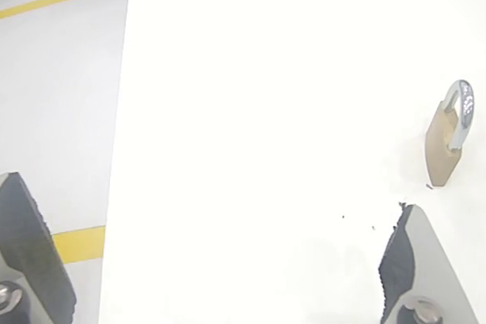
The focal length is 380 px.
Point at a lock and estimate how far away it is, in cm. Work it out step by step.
Location: (445, 147)
Opposite edges: (430, 184), (465, 80)
Size in pixels = sqrt((465 - 430)^2 + (184 - 80)^2) = 110 px
Real size: about 6.7 cm
Distance = focal length * real size / size in pixels = 380 * 6.7 / 110 = 23.1 cm
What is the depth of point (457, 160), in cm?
23.4
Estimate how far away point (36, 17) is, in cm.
188.7
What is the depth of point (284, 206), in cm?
26.2
